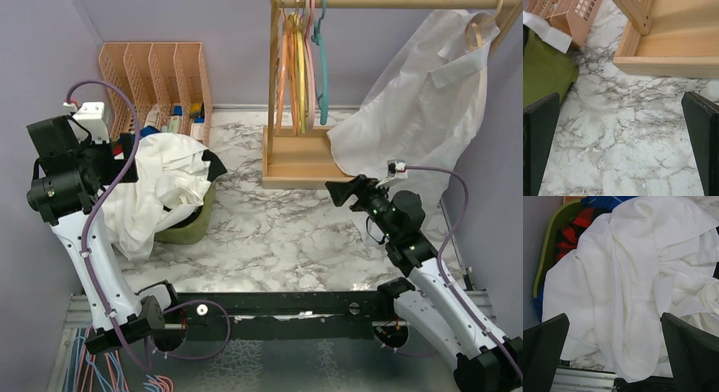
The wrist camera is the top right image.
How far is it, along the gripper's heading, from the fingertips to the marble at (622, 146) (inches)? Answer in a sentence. The forward distance from the fingertips along the gripper's axis to the marble at (622, 146) is 2.3 in.
